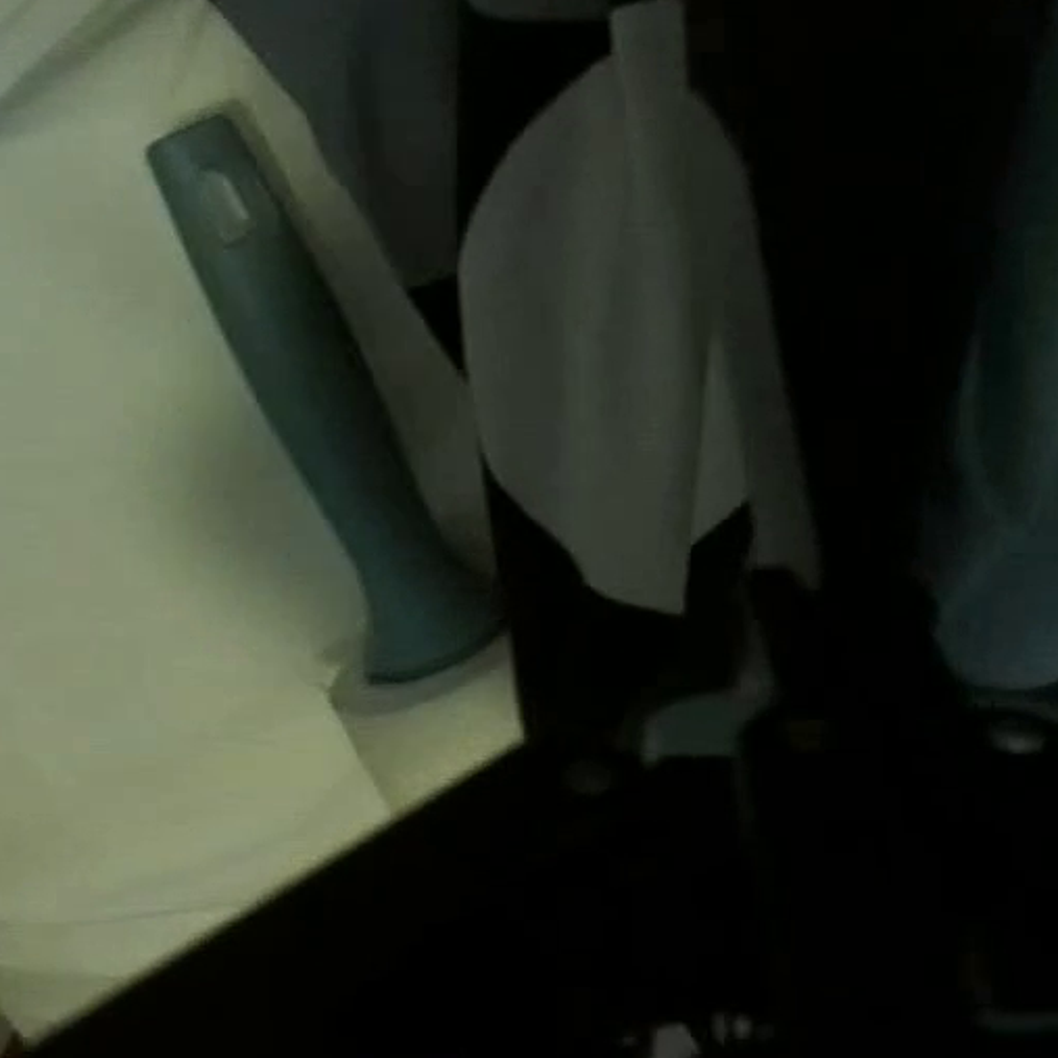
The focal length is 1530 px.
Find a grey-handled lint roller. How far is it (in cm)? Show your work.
Pixel: (316, 387)
Opposite edges: (206, 117), (443, 671)
Size in the image = √((443 − 206)² + (671 − 117)²) = 603 px
Physical size ≈ 13.8 cm
Depth = focal length × physical size ÷ size in the image = 1530 × 13.8 ÷ 603 = 35.0 cm
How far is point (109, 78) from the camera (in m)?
0.389
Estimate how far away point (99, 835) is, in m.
0.441
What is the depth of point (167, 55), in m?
0.379
